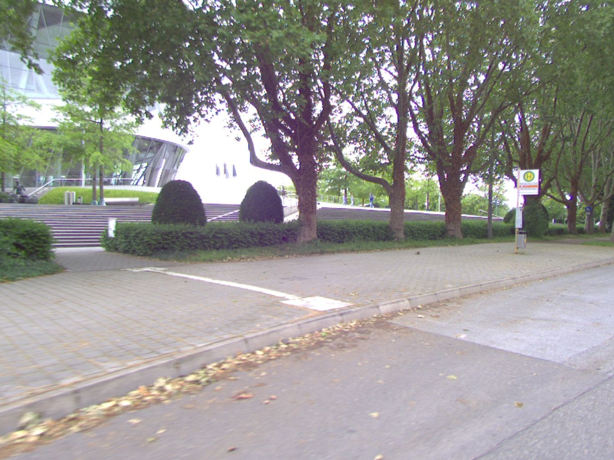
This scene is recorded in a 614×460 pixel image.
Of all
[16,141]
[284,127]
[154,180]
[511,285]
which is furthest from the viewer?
[154,180]

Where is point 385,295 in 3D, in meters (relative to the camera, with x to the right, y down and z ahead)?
(1.34, 1.08, 8.04)

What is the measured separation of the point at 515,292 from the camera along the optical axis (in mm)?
10155

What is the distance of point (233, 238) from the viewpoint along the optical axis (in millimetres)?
16570

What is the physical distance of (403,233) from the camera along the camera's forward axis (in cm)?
2395

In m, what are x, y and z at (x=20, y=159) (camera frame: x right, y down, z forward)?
(-23.14, -5.47, 35.15)

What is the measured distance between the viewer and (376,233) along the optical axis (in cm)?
2366

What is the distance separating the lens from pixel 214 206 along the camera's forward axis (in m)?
32.5

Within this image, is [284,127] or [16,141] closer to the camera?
[284,127]

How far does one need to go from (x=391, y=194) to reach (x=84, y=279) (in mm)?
18004

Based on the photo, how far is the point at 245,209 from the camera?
763 inches

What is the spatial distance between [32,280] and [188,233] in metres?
6.79

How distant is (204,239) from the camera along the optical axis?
51.5 feet

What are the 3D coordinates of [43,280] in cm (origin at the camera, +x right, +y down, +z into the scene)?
(-513, 94, 855)

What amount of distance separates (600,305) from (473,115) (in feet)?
89.9

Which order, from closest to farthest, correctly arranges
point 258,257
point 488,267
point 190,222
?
point 488,267 < point 258,257 < point 190,222

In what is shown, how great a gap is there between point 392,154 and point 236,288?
17452 millimetres

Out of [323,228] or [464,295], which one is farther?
[323,228]

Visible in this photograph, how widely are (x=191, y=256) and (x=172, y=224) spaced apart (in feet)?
5.74

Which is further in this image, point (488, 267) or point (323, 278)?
point (488, 267)

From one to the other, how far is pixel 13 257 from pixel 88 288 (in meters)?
3.40

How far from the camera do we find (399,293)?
331 inches

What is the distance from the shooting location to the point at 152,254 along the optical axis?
14.1m
